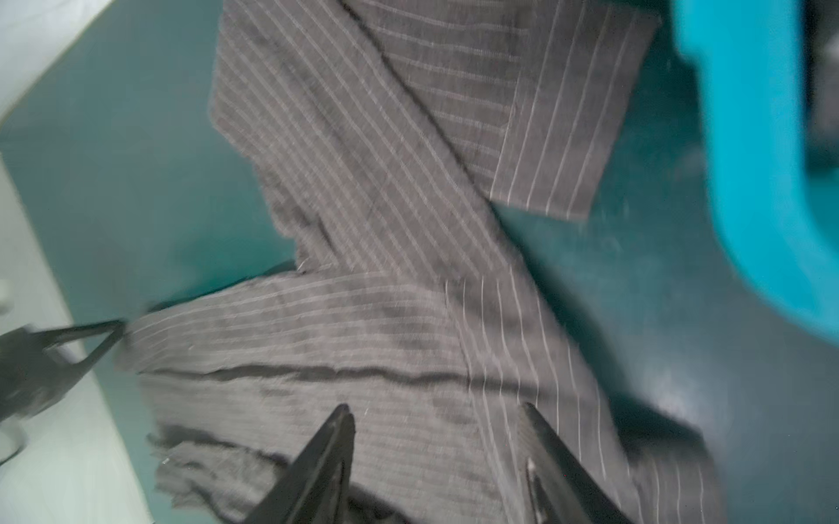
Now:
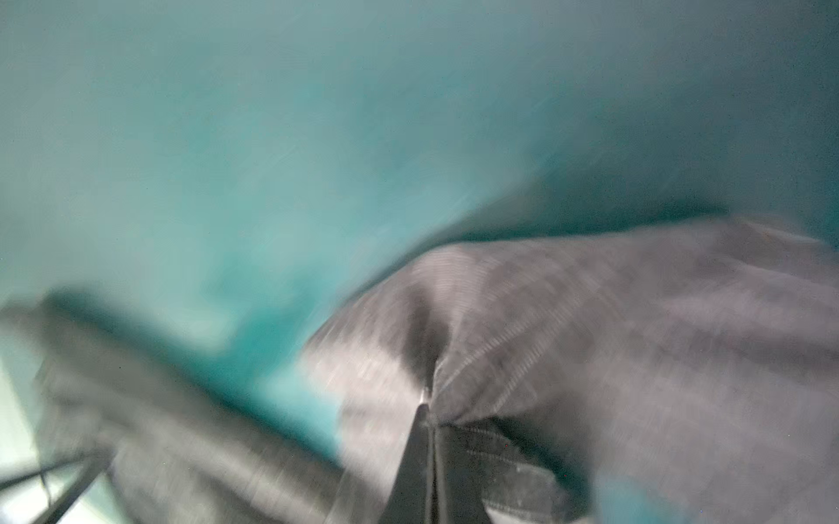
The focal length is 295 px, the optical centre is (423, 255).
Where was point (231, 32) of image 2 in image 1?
[229, 159]
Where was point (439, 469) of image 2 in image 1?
moved
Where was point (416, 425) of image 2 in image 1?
moved
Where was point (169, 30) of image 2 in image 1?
[199, 167]
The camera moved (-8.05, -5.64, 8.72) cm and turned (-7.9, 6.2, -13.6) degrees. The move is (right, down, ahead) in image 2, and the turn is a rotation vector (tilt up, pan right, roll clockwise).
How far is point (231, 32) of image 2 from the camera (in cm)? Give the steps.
Match in image 1: (229, 159)
Lens distortion: small, but non-square pixels can throw off triangulation
Estimated depth ≈ 14.7 cm
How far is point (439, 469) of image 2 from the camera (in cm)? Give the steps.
Match in image 1: it moved, so can't triangulate
Estimated depth ≈ 7.4 cm
